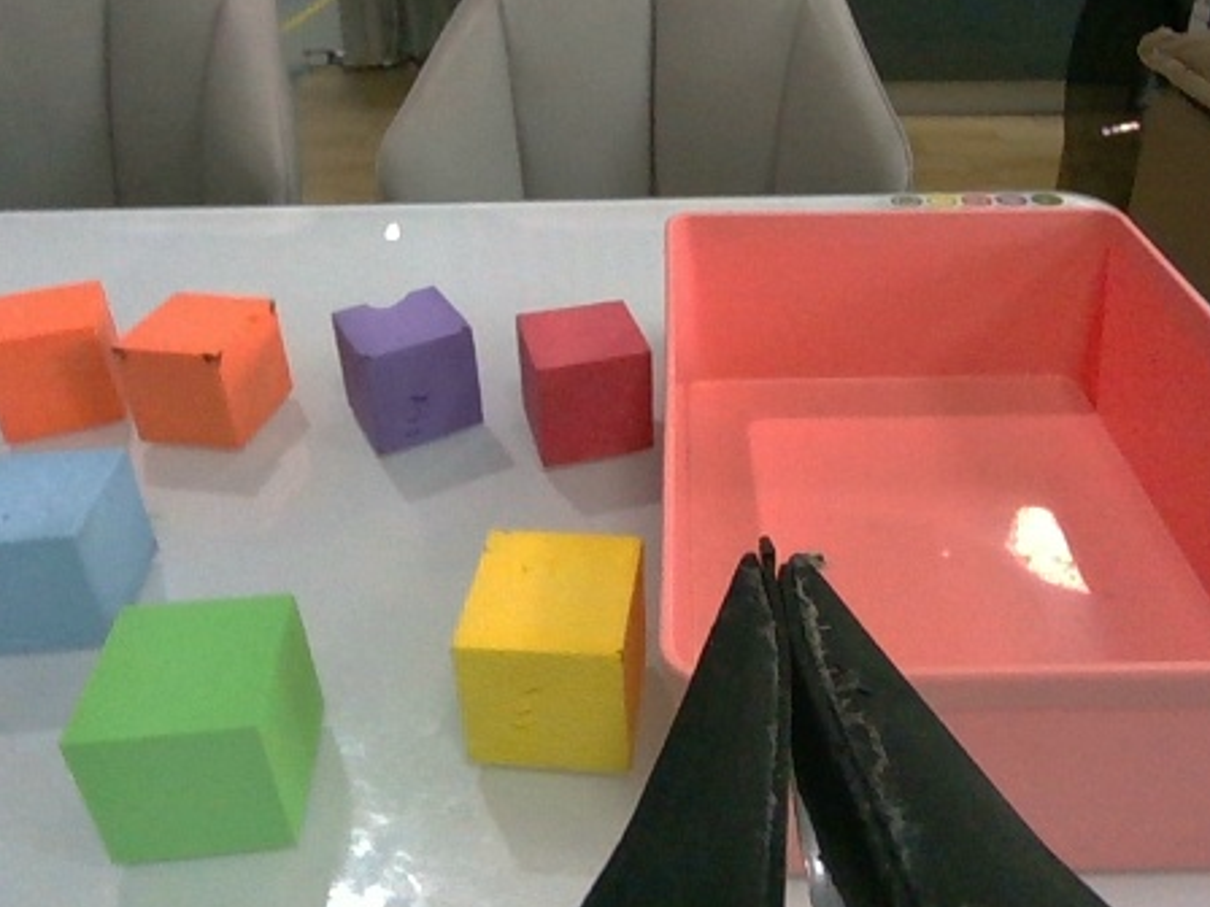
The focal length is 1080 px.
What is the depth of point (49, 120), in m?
1.043
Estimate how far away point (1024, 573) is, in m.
0.480
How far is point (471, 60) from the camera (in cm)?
101.1
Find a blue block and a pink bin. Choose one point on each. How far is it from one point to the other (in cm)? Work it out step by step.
Blue block: pixel (41, 552), depth ≈ 42.6 cm
Pink bin: pixel (1181, 627), depth ≈ 44.8 cm
Gap in the image plane ≈ 46.7 cm
Depth gap = 44.8 - 42.6 = 2.2 cm
Total distance = sqrt(gap in the image plane^2 + depth gap^2) = sqrt(46.7^2 + 2.2^2) = 46.8 cm
